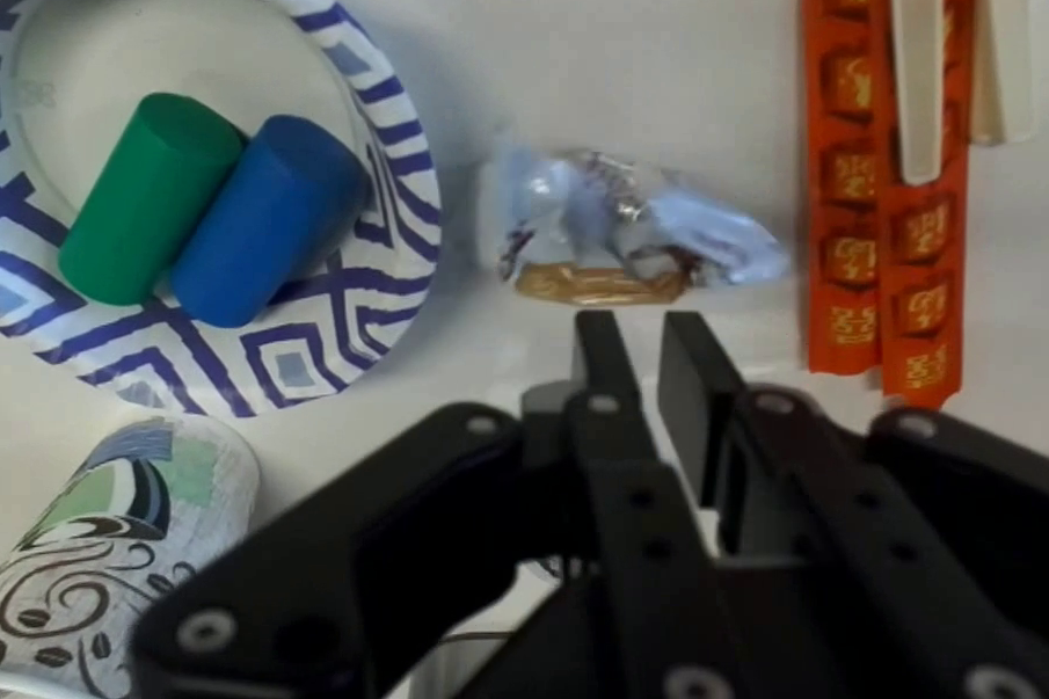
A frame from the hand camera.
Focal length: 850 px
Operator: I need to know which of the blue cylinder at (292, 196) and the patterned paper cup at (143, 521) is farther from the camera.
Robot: the patterned paper cup
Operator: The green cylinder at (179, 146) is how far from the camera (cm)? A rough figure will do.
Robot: roughly 22 cm
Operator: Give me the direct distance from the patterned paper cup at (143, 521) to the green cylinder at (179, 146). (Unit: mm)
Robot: roughly 125 mm
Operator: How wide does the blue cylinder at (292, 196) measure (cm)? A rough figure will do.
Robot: roughly 3 cm
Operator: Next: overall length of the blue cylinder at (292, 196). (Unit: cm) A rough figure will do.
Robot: roughly 7 cm
